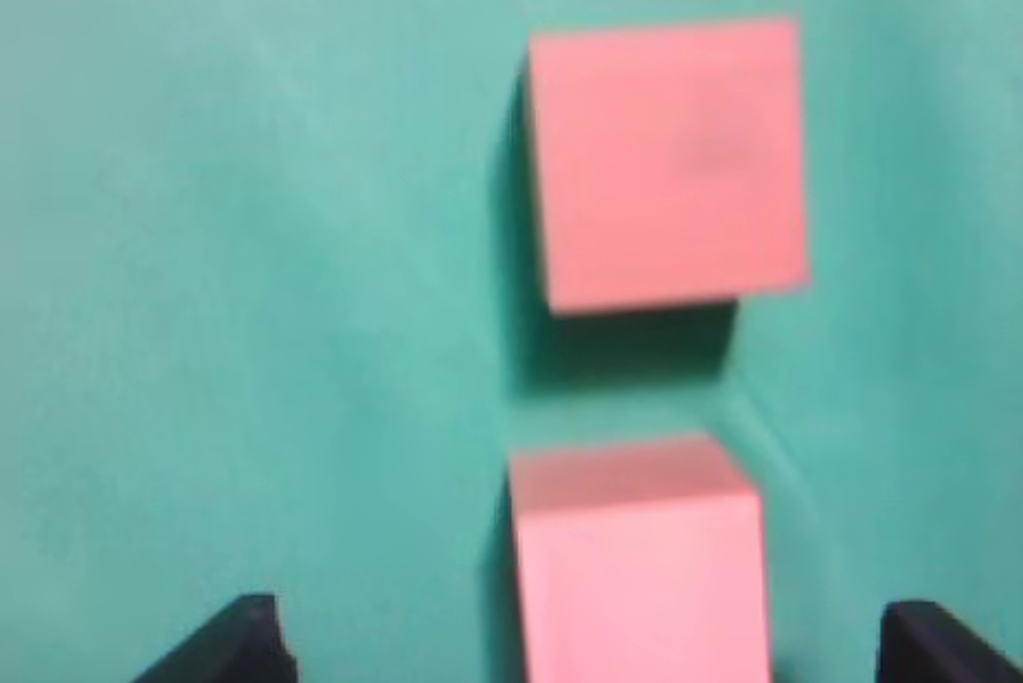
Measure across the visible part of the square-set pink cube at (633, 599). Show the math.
True span ~ 2.9 cm
Opposite edges: (523, 609), (766, 587)
Span in the image = sqrt((766 - 523)**2 + (609 - 587)**2) = 244 px
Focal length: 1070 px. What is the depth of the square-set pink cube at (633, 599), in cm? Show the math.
Distance from the camera = focal length * true span / span in the image = 1070 * 2.9 / 244 = 12.7 cm
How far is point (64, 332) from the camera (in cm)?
14.6
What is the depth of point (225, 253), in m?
0.146
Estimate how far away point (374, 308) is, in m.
0.149
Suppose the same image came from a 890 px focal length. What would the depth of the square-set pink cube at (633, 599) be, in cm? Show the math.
Distance from the camera = focal length * true span / span in the image = 890 * 2.9 / 244 = 10.6 cm
